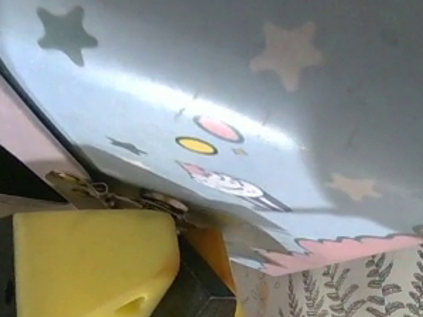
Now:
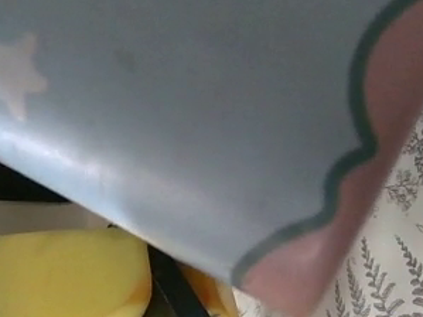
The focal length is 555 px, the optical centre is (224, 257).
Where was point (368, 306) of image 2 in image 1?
[321, 297]
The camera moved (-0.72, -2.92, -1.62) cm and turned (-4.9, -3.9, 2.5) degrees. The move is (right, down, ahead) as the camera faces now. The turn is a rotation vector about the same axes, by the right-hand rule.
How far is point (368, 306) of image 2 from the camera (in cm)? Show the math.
In image 1: (321, 297)
Lens distortion: small
Corrected for the turn = (321, 297) rotated by (4.9, 3.9, -2.5) degrees = (361, 245)
Disparity in y = 245 - 306 = -61 px
Pixels from centre = 245 - 257 = -12 px
Depth = (focal length · move down - pixels from centre · move ahead) / disparity = (555 · (-2.92) - (-12) · (-1.62)) / (-61) = (-1620.6 - 19.44) / (-61) = -1640.04 / (-61) = 26.9 cm
